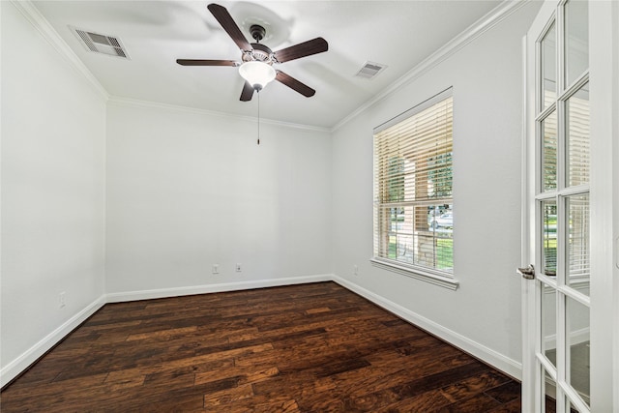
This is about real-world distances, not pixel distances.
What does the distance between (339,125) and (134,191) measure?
10.5 ft

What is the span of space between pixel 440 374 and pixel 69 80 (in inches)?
164

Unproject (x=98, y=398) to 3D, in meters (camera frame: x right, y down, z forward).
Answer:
(-1.34, 1.22, 1.61)

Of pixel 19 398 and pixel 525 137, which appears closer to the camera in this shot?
pixel 525 137

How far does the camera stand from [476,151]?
6.86 feet

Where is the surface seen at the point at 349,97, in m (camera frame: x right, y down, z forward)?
(0.52, -1.43, 3.31)

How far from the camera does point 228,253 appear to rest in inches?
151

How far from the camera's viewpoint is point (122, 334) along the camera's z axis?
2471mm

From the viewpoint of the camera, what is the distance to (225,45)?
89.6 inches

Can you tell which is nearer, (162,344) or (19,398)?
(19,398)

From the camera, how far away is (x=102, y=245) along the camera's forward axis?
10.5 ft

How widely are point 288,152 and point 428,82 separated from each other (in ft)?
7.60

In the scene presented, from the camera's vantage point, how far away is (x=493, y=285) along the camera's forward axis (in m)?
1.94

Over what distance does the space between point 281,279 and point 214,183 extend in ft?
6.05

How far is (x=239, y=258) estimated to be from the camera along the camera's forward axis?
3.89 m

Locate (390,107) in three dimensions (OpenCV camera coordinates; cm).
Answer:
(98, -119, 307)

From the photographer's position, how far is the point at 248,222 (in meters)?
3.98

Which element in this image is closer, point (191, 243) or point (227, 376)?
point (227, 376)

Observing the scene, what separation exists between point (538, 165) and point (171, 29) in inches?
107

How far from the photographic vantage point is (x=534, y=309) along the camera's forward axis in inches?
47.9

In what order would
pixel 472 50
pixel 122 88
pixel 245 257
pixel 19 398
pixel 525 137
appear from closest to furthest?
pixel 525 137 → pixel 19 398 → pixel 472 50 → pixel 122 88 → pixel 245 257

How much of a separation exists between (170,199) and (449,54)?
3700mm

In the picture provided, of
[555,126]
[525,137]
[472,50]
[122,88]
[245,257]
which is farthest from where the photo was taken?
[245,257]
